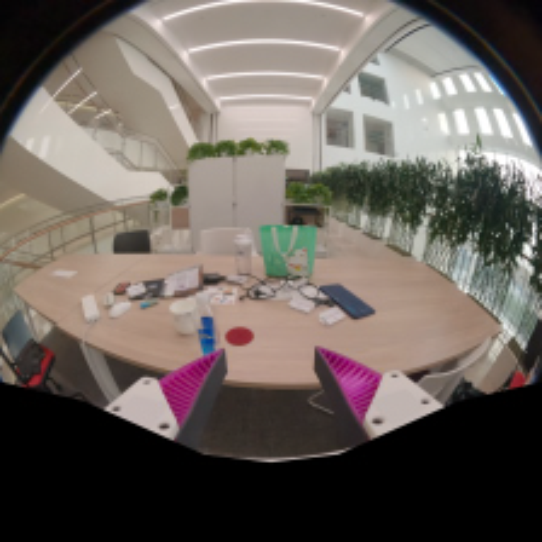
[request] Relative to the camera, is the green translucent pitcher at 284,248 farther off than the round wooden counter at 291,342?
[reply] yes
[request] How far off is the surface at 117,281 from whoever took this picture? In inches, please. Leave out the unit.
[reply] 38.0
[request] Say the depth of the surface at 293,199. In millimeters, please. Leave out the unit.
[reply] 3202
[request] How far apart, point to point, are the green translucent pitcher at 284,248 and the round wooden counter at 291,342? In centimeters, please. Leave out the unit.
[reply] 52.7
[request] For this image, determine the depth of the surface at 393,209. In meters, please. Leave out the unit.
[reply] 3.033
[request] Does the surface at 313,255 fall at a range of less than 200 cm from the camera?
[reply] yes
